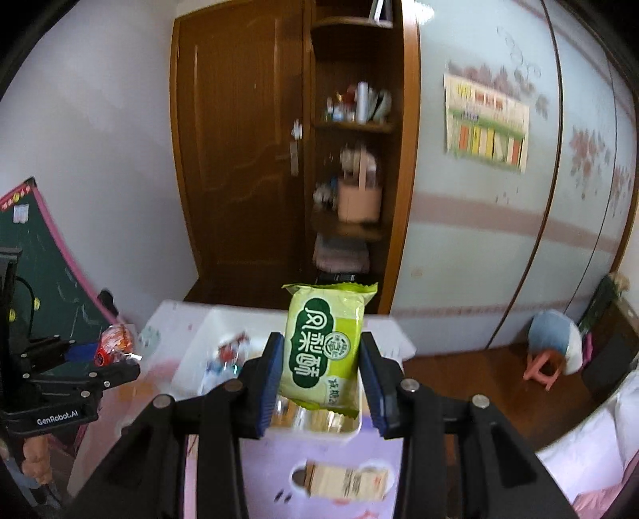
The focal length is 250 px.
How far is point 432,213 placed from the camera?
80.5cm

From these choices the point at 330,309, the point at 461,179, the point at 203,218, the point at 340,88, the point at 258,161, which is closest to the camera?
the point at 330,309

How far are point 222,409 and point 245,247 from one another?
1654mm

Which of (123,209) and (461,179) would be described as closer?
(461,179)

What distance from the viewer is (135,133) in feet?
2.74

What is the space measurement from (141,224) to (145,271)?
0.26m

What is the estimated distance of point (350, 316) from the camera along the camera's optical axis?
10.8 centimetres

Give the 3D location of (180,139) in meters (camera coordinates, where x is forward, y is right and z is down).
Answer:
(1.199, -0.892, -0.865)

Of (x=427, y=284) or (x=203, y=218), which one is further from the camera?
(x=203, y=218)

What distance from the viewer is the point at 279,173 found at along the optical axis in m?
1.34

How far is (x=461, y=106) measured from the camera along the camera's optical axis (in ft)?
1.87

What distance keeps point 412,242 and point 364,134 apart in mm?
669

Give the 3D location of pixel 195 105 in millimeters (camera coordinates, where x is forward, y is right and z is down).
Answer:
(1080, -759, -1035)

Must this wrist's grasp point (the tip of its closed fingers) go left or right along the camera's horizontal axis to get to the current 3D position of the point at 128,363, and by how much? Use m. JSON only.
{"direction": "left", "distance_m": 0.149}

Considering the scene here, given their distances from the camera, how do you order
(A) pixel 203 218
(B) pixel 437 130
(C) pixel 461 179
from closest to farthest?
(B) pixel 437 130
(C) pixel 461 179
(A) pixel 203 218

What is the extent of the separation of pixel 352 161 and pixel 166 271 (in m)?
1.25

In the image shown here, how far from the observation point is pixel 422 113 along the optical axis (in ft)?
2.00

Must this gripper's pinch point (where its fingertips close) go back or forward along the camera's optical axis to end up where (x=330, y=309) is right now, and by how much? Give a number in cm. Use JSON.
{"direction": "back", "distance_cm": 2.0}

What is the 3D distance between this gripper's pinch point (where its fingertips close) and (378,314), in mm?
971

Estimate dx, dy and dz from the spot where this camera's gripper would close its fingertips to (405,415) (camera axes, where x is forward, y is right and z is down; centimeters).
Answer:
(-6.5, 2.6, 0.8)

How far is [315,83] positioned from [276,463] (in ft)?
5.00

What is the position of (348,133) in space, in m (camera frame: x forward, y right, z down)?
(1.173, 0.151, -0.770)

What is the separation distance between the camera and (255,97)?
108.1 cm

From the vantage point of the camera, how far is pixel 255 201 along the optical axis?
144.3 cm

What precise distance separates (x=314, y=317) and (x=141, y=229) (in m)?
1.38

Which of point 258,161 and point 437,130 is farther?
point 258,161

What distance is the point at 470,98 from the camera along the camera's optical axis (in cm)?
54.5
